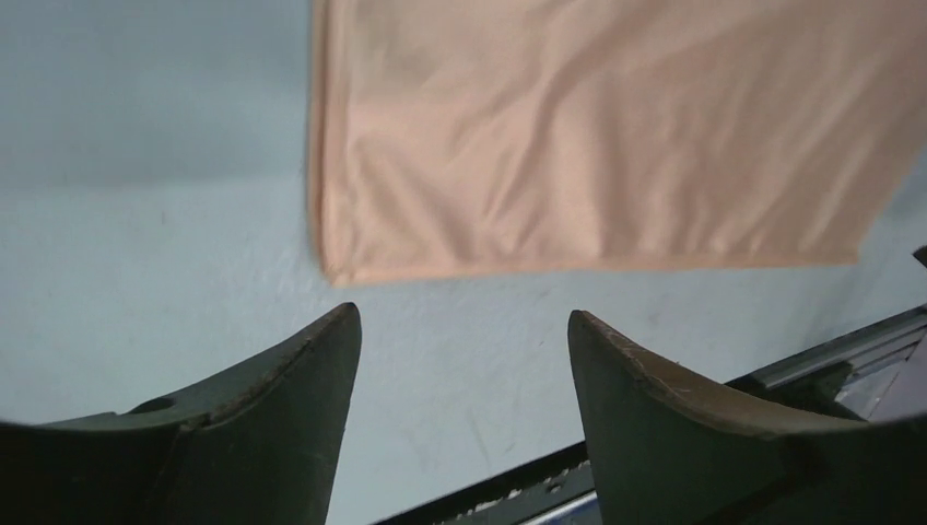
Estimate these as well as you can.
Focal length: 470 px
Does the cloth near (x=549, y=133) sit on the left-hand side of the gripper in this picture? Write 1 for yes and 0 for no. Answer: 0
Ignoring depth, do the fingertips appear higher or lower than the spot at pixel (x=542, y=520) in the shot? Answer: In the shot, the fingertips appear higher than the spot at pixel (x=542, y=520).
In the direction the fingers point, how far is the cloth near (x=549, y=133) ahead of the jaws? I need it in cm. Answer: Estimated 11 centimeters.
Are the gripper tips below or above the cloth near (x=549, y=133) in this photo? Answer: In the photo, the gripper tips are below the cloth near (x=549, y=133).
